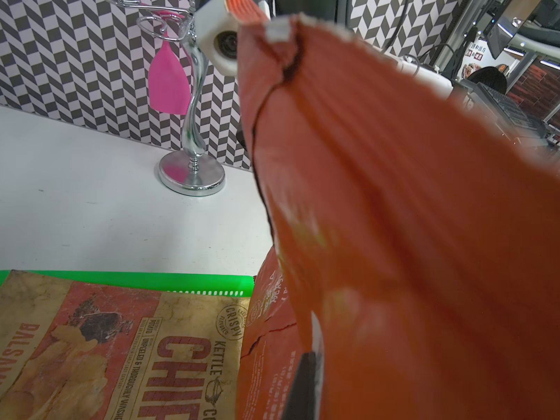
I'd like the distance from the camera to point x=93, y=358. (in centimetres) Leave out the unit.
23.4
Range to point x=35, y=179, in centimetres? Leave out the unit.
46.8
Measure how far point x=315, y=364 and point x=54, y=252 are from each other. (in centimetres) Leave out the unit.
47.1
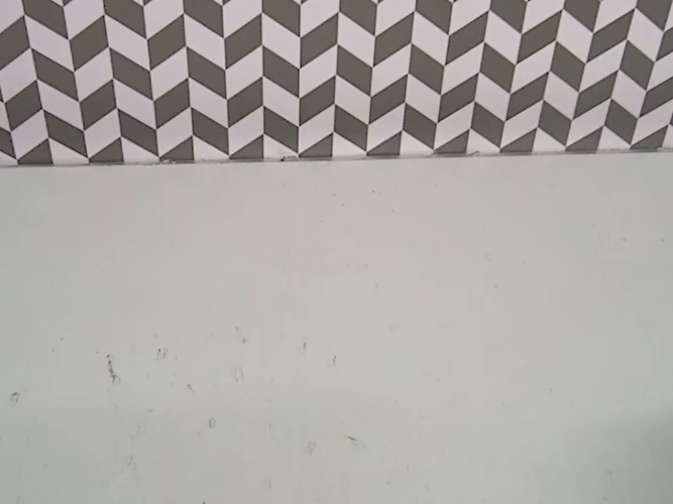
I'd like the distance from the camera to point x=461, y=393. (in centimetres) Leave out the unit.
30.6
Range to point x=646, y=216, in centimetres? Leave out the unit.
42.7
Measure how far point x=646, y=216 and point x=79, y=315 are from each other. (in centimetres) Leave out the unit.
32.6
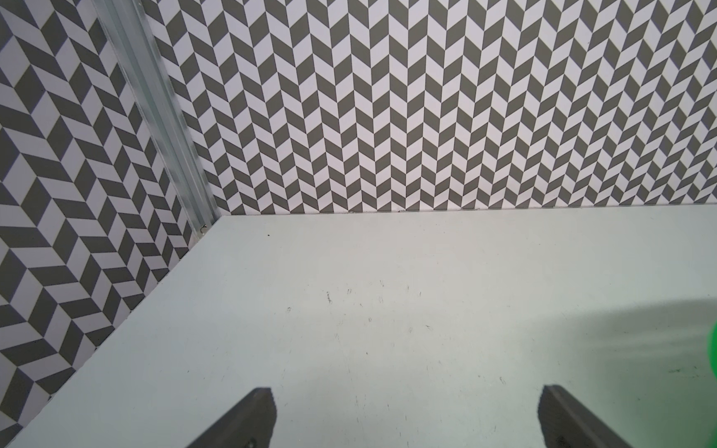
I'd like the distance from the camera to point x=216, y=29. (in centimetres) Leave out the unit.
37.3
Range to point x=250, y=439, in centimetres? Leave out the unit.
8.0
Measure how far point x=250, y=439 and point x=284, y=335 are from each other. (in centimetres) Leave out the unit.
20.2
